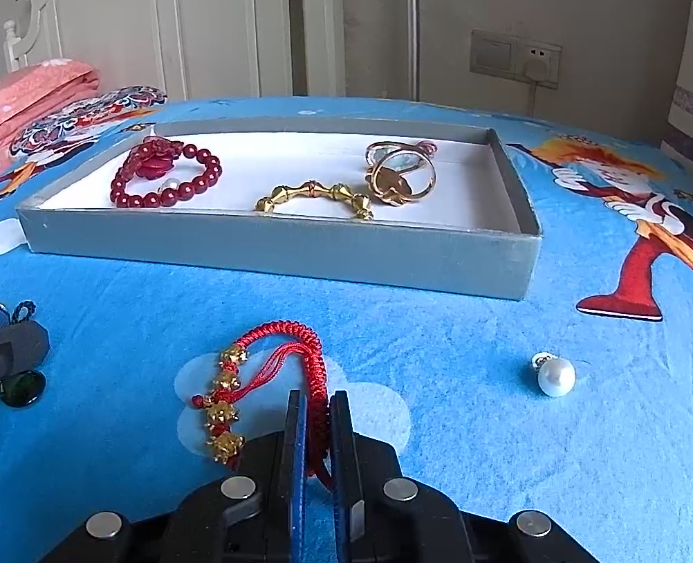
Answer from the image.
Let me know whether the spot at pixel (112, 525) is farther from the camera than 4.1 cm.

Yes.

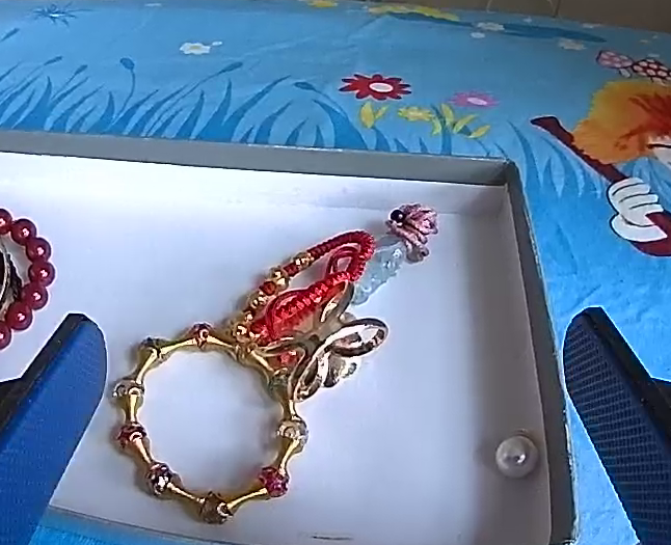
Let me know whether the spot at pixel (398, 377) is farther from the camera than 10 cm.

Yes.

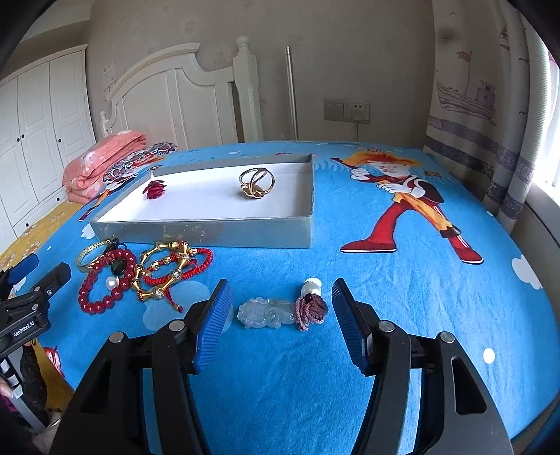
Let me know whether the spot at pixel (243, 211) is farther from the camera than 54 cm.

No.

